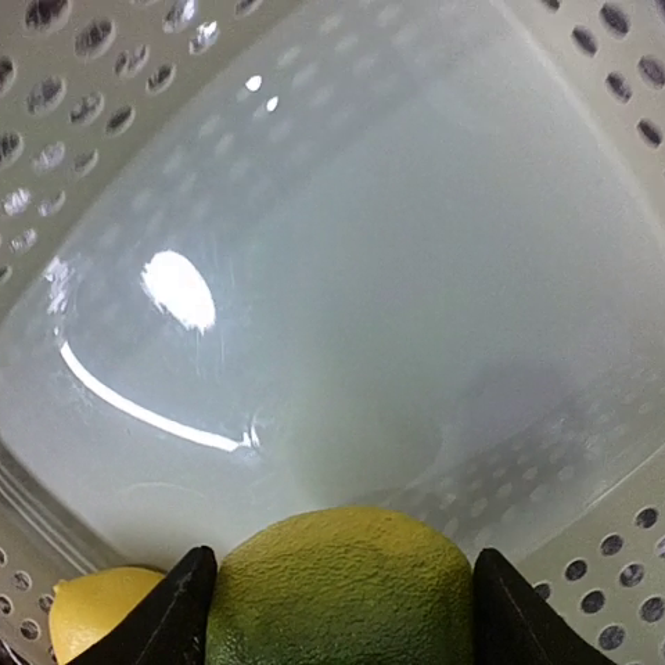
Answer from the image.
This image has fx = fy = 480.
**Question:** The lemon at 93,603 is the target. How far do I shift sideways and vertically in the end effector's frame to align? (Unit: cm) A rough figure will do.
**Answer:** 9 centimeters to the left, then 5 centimeters down

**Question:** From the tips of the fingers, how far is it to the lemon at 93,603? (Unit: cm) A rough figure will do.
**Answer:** 10 centimeters

